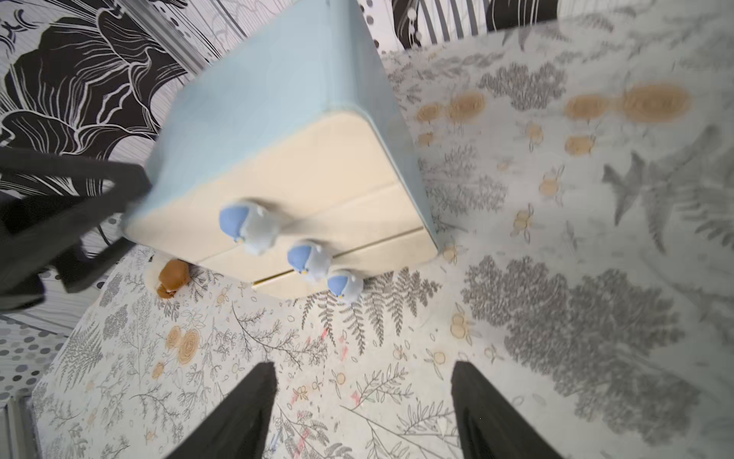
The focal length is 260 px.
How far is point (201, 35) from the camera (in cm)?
55.2
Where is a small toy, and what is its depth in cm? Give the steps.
Pixel: (248, 222)
Opposite edges: (236, 241), (263, 207)
Size in the image = √((263 - 236)² + (241 - 207)²) = 43 px
Physical size ≈ 2.3 cm
Depth = focal length · physical size / size in the image = 260 · 2.3 / 43 = 13.9 cm
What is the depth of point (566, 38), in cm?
26.5
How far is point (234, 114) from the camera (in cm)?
14.6
